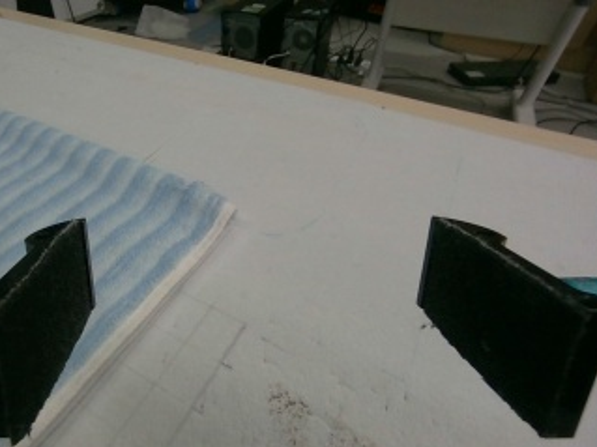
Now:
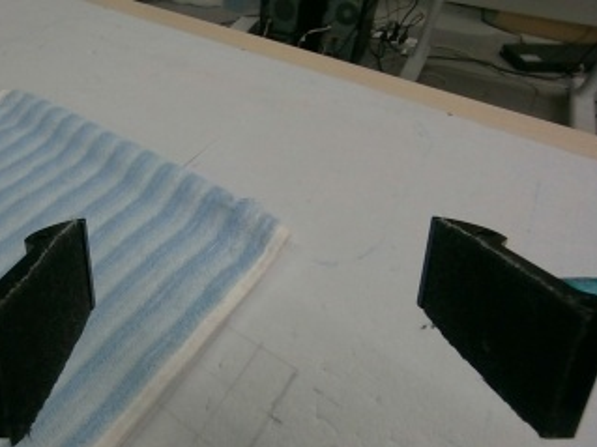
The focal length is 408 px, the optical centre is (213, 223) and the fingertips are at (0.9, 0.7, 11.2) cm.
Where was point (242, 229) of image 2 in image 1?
[193, 208]
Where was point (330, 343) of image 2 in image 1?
[275, 299]
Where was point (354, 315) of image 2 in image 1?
[298, 275]
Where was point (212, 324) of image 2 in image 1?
[166, 288]
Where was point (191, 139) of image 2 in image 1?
[147, 137]
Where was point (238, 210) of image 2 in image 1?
[189, 192]
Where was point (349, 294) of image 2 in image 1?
[292, 258]
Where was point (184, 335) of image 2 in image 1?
[140, 299]
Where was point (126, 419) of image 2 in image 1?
[86, 372]
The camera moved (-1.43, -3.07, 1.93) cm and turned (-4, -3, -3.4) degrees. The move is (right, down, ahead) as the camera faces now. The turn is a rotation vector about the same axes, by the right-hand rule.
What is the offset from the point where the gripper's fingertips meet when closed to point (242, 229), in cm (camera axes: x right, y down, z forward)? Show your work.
Match in image 1: (193, 208)
Lens distortion: small
Without the rotation = (193, 208) rotated by (4, 3, 3.4) degrees = (216, 179)
Parallax in y = 179 - 229 = -50 px
Pixels from centre = 179 - 223 = -44 px
Depth = (focal length × move down - pixels from centre × move ahead) / parallax = (408 × (-3.07) - (-44) × 1.93) / (-50) = (-1252.56 - (-84.92)) / (-50) = -1167.64 / (-50) = 23.4 cm
Right of the camera = (x - centre x) × depth / focal length = (242 - 213) × 23.4 / 408 = 1.7 cm
Down from the camera = (y - centre y) × depth / focal length = (229 - 223) × 23.4 / 408 = 0.3 cm
From the fingertips = (right, down, depth) - fingertips = (1.7, 0.3, 23.4) - (0.9, 0.7, 11.2) = (0.8, -0.4, 12.2) cm
Between the fingers? no
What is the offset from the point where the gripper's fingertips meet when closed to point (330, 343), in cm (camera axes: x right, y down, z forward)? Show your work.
Match in image 1: (275, 299)
Lens distortion: small
Without the rotation = (275, 299) rotated by (4, 3, 3.4) degrees = (292, 275)
Parallax in y = 275 - 343 = -68 px
Pixels from centre = 275 - 223 = 52 px
Depth = (focal length × move down - pixels from centre × move ahead) / parallax = (408 × (-3.07) - 52 × 1.93) / (-68) = (-1252.56 - 100.36) / (-68) = -1352.92 / (-68) = 19.9 cm
Right of the camera = (x - centre x) × depth / focal length = (330 - 213) × 19.9 / 408 = 5.7 cm
Down from the camera = (y - centre y) × depth / focal length = (343 - 223) × 19.9 / 408 = 5.9 cm
From the fingertips = (right, down, depth) - fingertips = (5.7, 5.9, 19.9) - (0.9, 0.7, 11.2) = (4.8, 5.2, 8.7) cm
Between the fingers? no
